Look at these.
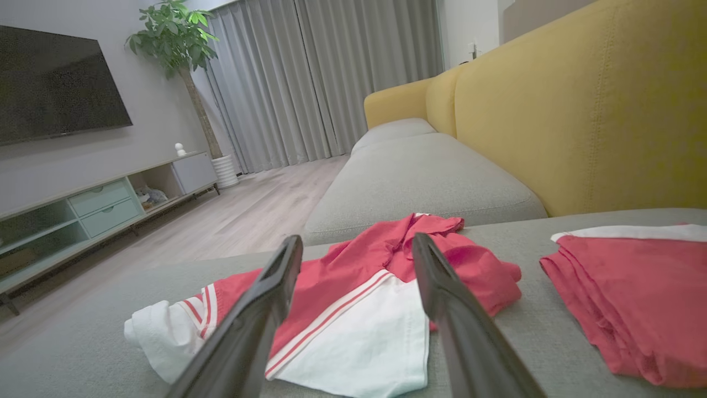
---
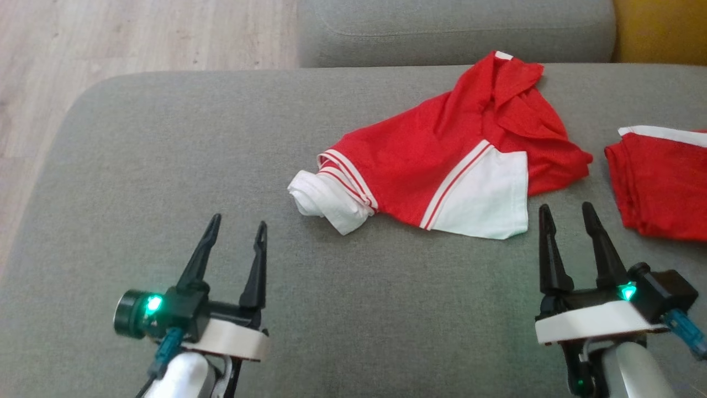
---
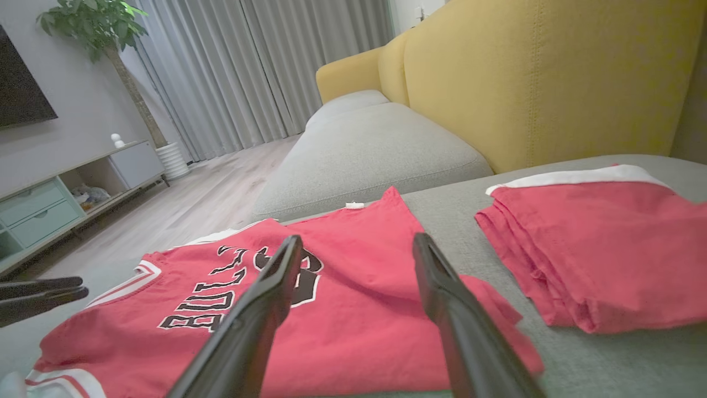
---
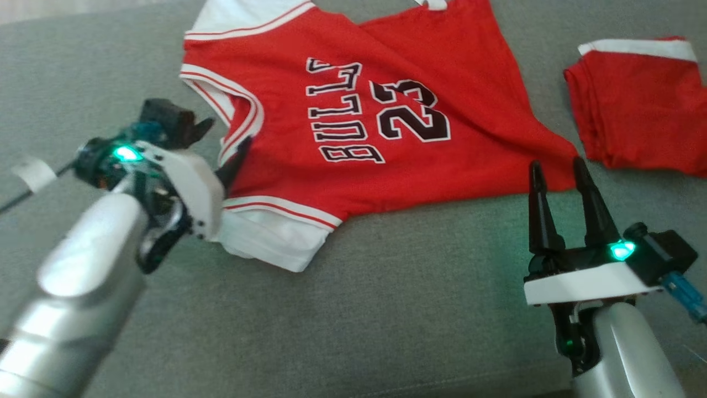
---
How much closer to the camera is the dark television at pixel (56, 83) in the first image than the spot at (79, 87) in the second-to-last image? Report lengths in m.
0.50 m
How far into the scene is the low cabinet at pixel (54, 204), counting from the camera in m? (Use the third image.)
1.72 m
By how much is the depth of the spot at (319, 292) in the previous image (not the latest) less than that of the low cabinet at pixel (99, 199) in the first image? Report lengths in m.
1.60 m
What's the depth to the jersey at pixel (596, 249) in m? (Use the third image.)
0.17 m
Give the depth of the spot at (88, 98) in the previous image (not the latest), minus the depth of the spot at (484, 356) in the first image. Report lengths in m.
2.33 m
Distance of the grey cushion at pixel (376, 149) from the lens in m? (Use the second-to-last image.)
0.68 m
